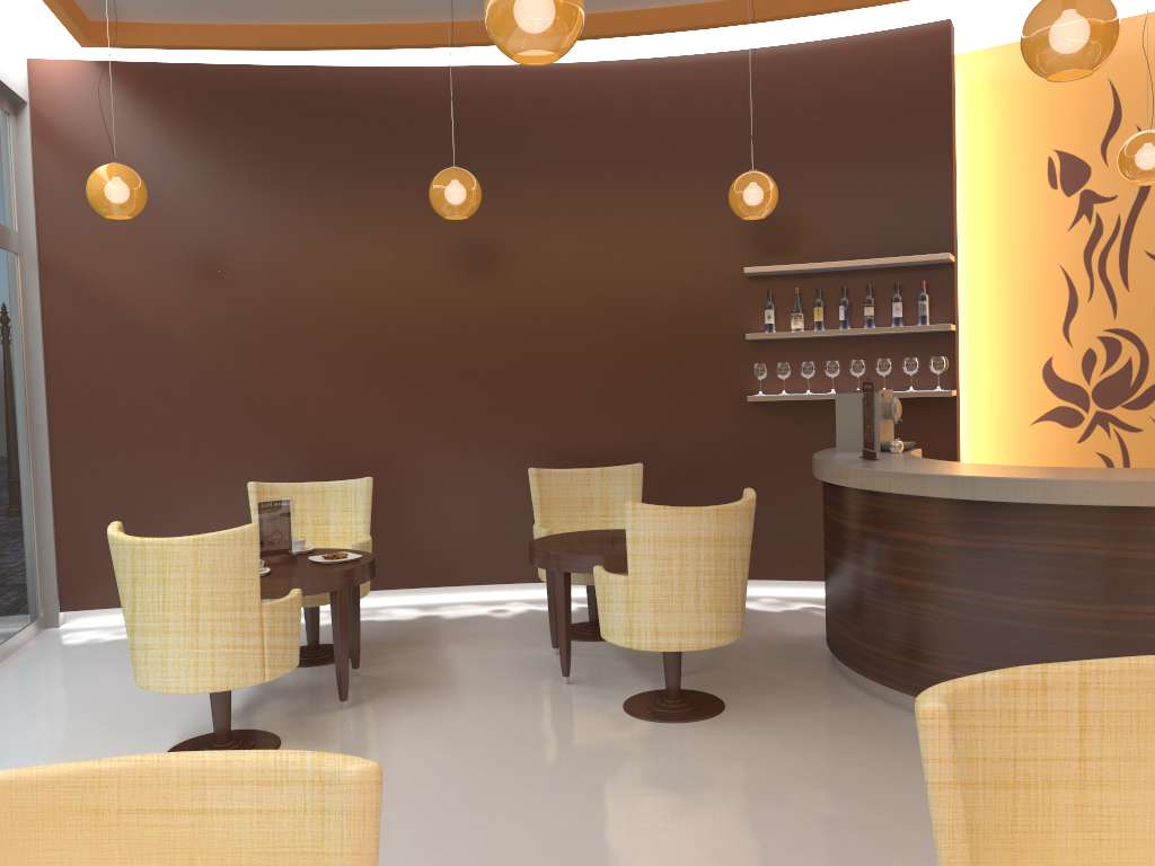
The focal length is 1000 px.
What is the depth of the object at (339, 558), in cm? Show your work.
Edge pixels: (310, 560), (359, 554)
True span ~ 25.3 cm
Span in the image = sqrt((359 - 310)**2 + (560 - 554)**2) = 49 px
Distance from the camera = focal length * true span / span in the image = 1000 * 25.3 / 49 = 516.3 cm
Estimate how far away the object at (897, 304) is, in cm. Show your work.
Edge pixels: (897, 282), (896, 326)
True span ~ 29.2 cm
Span in the image = sqrt((897 - 896)**2 + (326 - 282)**2) = 44 px
Distance from the camera = focal length * true span / span in the image = 1000 * 29.2 / 44 = 663.6 cm
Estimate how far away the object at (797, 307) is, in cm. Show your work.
Edge pixels: (796, 287), (797, 332)
True span ~ 30.5 cm
Span in the image = sqrt((797 - 796)**2 + (332 - 287)**2) = 45 px
Distance from the camera = focal length * true span / span in the image = 1000 * 30.5 / 45 = 677.8 cm
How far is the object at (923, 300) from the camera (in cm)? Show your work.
Edge pixels: (922, 279), (923, 326)
True span ~ 30.1 cm
Span in the image = sqrt((923 - 922)**2 + (326 - 279)**2) = 47 px
Distance from the camera = focal length * true span / span in the image = 1000 * 30.1 / 47 = 640.4 cm
